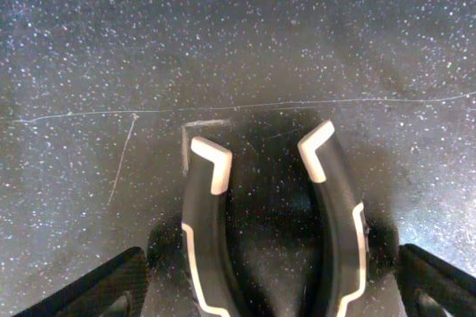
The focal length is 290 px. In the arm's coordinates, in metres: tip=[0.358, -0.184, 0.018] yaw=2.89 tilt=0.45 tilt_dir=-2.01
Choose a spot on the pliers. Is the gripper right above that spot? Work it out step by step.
Pliers: pixel (205, 219)
Spot straight below the gripper: (266, 261)
Offset right in the picture ≈ -0.018 m
Offset up in the picture ≈ 0.017 m
Picture right, in the arm's axes = (cos(yaw), sin(yaw)) = (cos(2.89), sin(2.89)) = (-0.969, 0.249)
Picture up, in the arm's axes = (-sin(yaw), cos(yaw)) = (-0.249, -0.969)
Move = offset right · picture right + offset up · picture up = -0.018 · (-0.969, 0.249) + 0.017 · (-0.249, -0.969) = (0.013, -0.021) m
New position = tip + move = (0.358, -0.184) + (0.013, -0.021) = (0.371, -0.205) m
Distance to move = √(0.013² + (-0.021)²) = 0.025 m
Lined up (within 0.02 m)? 0.025 ≥ 0.02, so no
